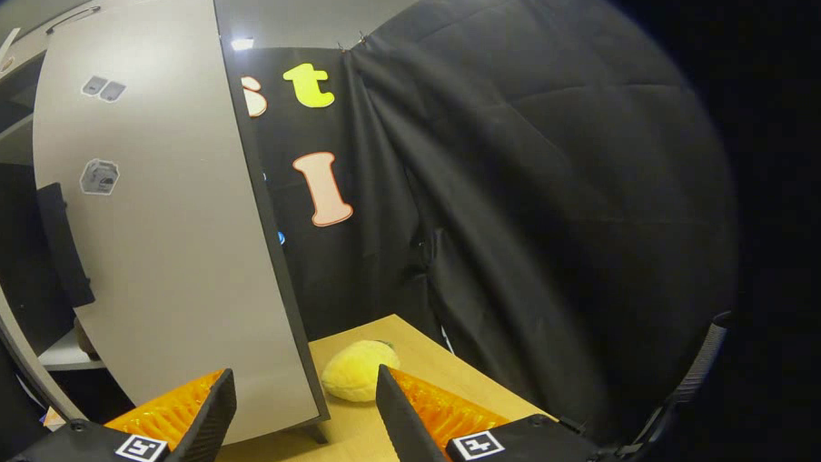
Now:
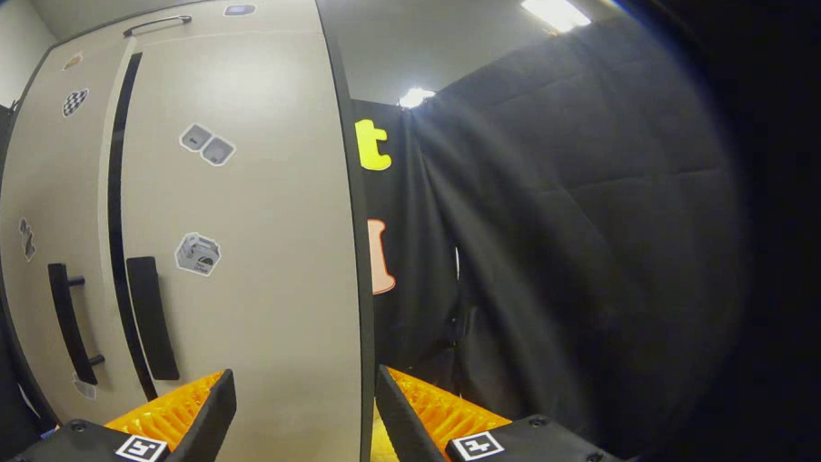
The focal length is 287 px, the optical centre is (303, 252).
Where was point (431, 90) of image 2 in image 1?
[367, 31]
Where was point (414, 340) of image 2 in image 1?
[384, 268]
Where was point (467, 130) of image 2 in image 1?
[404, 61]
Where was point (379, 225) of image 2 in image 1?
[327, 157]
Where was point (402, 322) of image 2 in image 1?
[369, 250]
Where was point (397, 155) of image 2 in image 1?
[340, 91]
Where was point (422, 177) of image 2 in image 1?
[368, 108]
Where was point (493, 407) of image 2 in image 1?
[475, 336]
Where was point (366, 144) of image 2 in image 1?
[306, 85]
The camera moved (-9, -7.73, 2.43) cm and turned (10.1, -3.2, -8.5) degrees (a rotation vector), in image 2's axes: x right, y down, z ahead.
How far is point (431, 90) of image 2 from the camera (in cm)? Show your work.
In image 1: (367, 31)
Lens distortion: too large to triangulate
Estimated depth ≈ 108.9 cm
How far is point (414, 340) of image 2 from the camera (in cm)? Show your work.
In image 1: (384, 268)
Lens distortion: too large to triangulate
Estimated depth ≈ 106.6 cm
